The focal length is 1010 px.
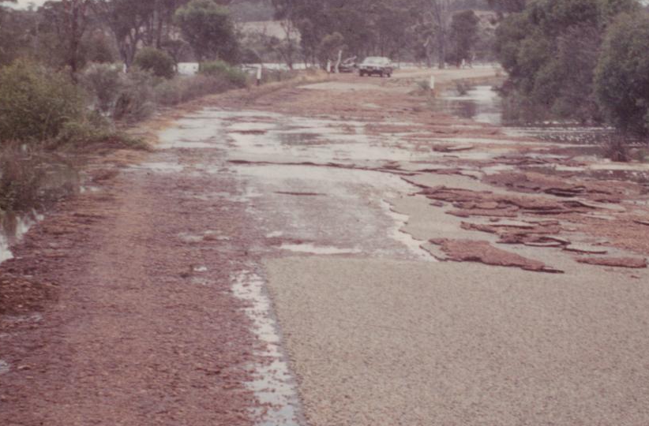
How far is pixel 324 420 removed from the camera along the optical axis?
5882 millimetres

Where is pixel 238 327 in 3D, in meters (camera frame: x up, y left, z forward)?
(-0.91, 0.67, 8.03)

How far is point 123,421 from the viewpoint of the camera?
19.0 feet

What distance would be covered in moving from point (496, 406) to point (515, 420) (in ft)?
0.90

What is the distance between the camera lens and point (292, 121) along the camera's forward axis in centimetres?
3298

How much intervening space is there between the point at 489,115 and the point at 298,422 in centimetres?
3470

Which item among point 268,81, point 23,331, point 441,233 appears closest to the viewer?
point 23,331

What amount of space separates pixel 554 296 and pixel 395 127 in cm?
2174

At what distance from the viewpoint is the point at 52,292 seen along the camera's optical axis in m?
9.03

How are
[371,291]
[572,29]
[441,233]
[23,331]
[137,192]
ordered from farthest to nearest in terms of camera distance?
[572,29]
[137,192]
[441,233]
[371,291]
[23,331]

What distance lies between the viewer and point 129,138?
78.3 feet

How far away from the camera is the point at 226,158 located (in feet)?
69.8

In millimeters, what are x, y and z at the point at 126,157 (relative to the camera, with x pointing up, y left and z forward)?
(1144, 4081, 21294)

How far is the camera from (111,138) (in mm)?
24072

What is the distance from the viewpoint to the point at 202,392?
6393 millimetres

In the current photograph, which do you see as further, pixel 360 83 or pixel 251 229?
pixel 360 83

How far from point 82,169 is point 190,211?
580 centimetres

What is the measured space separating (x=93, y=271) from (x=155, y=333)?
2504mm

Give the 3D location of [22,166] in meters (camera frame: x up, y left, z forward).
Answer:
(0.71, 4.58, 15.73)

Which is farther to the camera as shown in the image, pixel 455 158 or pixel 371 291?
pixel 455 158

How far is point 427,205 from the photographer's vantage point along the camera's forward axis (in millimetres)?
15106

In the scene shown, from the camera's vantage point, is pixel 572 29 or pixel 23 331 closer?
pixel 23 331

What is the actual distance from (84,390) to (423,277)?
175 inches
